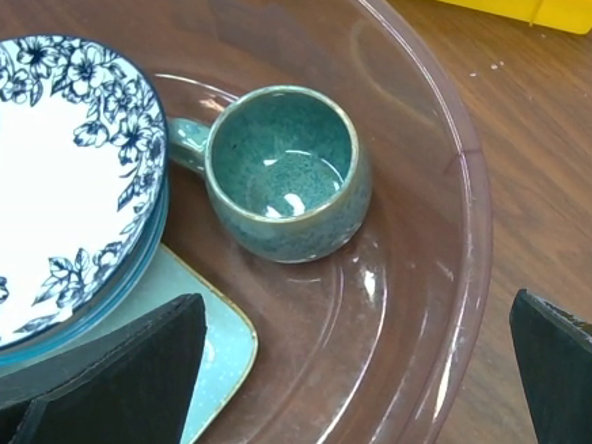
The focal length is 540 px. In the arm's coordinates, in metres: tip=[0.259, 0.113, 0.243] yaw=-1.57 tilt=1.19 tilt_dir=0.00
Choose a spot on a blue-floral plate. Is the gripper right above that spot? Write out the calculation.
Blue-floral plate: at (41, 129)
Going straight down, the gripper lands at: (360, 370)
Offset right in the picture ≈ -0.212 m
Offset up in the picture ≈ 0.148 m
Picture right, in the arm's axes = (cos(yaw), sin(yaw)) = (cos(-1.57), sin(-1.57)) = (0.001, -1.000)
Picture up, in the arm's axes = (-sin(yaw), cos(yaw)) = (1.000, 0.001)
Move = offset right × picture right + offset up × picture up = -0.212 × (0.001, -1.000) + 0.148 × (1.000, 0.001) = (0.148, 0.212) m
Target = tip + move = (0.259, 0.113) + (0.148, 0.212) = (0.407, 0.325) m
Distance to move = √(0.148² + 0.212²) = 0.259 m
Lined up (within 0.02 m)? 0.259 ≥ 0.02, so no
